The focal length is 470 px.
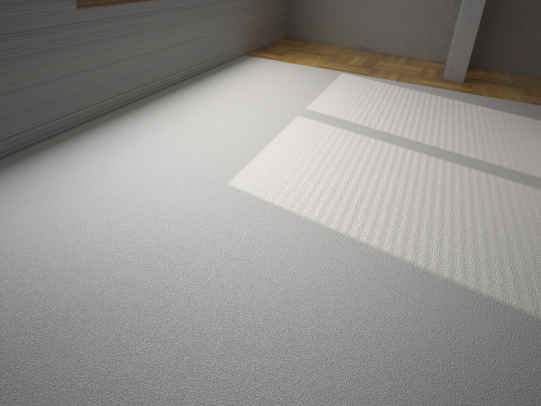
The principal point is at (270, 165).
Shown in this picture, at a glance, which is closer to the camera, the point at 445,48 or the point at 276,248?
the point at 276,248

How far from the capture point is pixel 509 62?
17.7ft

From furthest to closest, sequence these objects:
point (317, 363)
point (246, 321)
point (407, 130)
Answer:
point (407, 130)
point (246, 321)
point (317, 363)

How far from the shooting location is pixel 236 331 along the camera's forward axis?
1437mm

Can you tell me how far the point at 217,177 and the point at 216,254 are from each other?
2.13 feet

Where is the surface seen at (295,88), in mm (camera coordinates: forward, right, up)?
(4010, 211, 666)

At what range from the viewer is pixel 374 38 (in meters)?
5.82

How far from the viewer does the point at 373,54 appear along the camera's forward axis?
573cm

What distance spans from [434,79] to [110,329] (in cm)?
427

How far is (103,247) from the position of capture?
1758 millimetres

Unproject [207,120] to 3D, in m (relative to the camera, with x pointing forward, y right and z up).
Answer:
(3.09, -0.42, 0.30)

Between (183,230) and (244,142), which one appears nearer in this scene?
(183,230)

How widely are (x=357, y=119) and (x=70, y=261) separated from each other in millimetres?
2294

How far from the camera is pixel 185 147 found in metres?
2.67

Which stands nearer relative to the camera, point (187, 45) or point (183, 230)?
point (183, 230)

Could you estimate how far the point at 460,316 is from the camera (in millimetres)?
1588

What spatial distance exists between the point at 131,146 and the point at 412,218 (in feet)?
5.05

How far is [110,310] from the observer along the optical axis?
1.47 metres

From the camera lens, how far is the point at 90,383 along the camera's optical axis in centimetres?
123

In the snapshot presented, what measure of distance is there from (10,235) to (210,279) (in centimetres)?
80

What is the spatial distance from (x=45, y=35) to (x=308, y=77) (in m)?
2.50

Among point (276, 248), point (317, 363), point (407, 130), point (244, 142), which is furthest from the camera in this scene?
point (407, 130)

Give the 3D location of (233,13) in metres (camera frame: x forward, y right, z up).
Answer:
(4.51, -0.36, 1.47)
